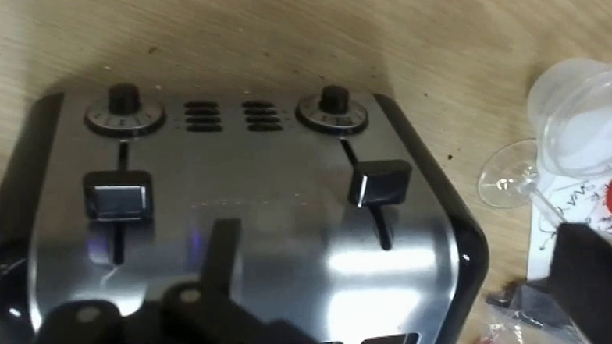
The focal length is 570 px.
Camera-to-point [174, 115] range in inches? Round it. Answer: 16
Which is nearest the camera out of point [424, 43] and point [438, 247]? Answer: point [438, 247]
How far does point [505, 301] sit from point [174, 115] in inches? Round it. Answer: 18
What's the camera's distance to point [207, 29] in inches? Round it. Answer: 16
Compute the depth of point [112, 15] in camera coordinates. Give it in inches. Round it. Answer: 15
